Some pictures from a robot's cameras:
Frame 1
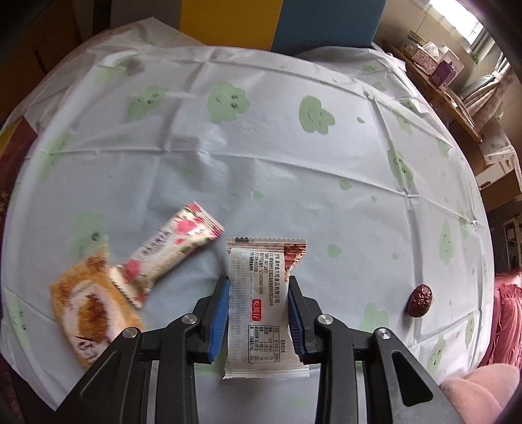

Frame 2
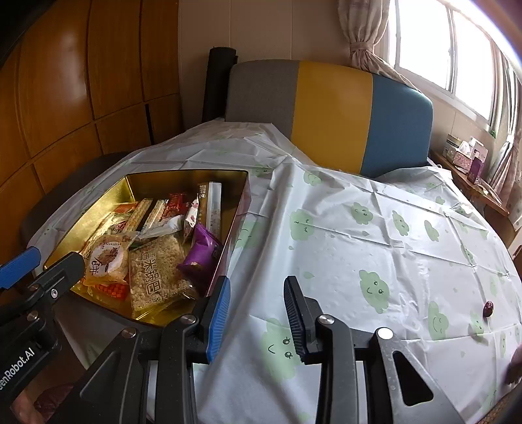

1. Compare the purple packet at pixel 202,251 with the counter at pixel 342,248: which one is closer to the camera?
purple packet
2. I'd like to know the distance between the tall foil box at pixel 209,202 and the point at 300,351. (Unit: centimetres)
26.5
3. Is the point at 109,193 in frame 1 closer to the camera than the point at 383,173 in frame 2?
yep
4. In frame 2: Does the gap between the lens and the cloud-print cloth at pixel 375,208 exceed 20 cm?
yep
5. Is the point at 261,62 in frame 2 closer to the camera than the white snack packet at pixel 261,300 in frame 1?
nope
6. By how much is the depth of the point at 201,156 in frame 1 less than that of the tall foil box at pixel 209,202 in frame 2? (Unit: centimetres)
14.4
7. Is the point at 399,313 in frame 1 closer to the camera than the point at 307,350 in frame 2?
nope
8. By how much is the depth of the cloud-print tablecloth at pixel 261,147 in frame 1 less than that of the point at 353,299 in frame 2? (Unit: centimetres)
4.4
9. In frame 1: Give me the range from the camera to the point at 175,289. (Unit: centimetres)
12.5
